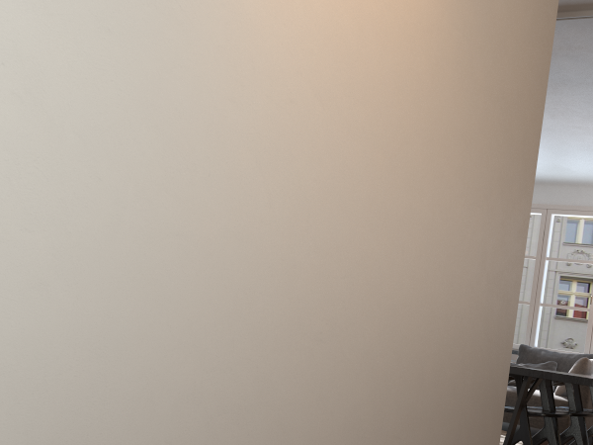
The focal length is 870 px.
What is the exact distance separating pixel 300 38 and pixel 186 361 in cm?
90

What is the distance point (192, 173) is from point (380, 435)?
1.24 meters

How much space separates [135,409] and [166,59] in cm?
76

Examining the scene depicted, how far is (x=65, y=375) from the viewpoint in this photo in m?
1.74

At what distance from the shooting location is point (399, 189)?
2814 millimetres

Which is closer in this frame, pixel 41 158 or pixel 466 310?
pixel 41 158

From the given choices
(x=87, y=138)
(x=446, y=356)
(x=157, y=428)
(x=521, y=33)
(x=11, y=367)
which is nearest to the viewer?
(x=11, y=367)

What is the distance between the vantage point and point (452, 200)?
10.3ft

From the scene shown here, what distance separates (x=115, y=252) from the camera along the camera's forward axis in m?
1.83

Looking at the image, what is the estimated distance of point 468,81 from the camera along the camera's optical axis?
10.5 ft

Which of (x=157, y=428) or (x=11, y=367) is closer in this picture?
(x=11, y=367)

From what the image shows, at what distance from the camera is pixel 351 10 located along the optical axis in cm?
252

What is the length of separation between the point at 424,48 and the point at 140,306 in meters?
1.46

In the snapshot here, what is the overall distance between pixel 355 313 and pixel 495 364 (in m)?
1.20

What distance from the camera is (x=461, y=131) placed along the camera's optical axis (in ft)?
10.4

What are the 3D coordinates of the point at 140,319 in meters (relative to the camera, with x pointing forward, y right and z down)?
(1.90, -0.34, 0.21)

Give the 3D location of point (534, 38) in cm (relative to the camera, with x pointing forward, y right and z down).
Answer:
(370, 100, -78)

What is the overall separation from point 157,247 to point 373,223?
934 mm

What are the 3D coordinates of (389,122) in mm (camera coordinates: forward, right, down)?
(2737, 292, -312)

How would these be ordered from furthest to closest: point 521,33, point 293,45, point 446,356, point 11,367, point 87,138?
point 521,33 → point 446,356 → point 293,45 → point 87,138 → point 11,367

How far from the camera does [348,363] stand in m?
2.62

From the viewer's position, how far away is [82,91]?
174 cm

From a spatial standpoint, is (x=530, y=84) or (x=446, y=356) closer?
(x=446, y=356)
